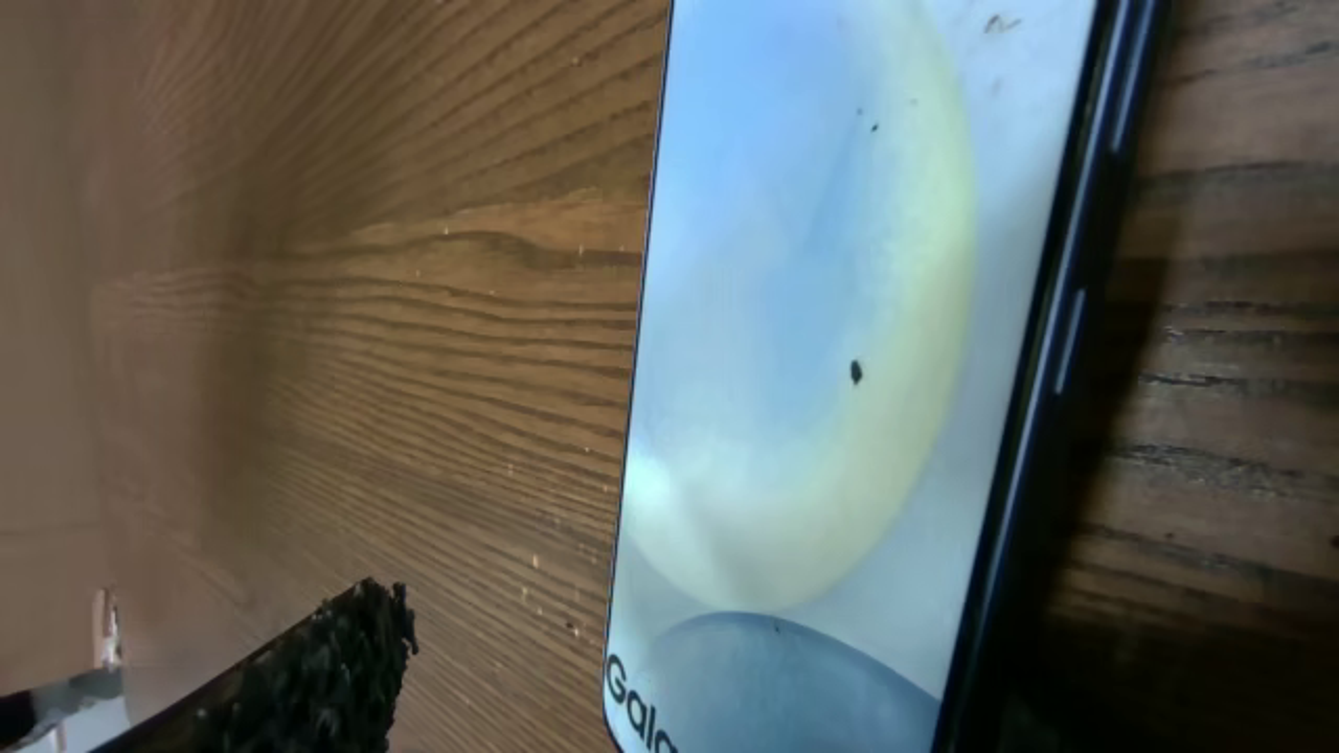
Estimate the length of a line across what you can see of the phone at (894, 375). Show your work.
Physical size: about 6.7 cm
Edges: (637, 349), (1066, 393)
Size in pixels = sqrt((1066 - 637)^2 + (393 - 349)^2) = 431 px
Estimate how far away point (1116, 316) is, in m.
0.08
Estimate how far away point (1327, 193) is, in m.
0.07
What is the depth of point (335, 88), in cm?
22.1
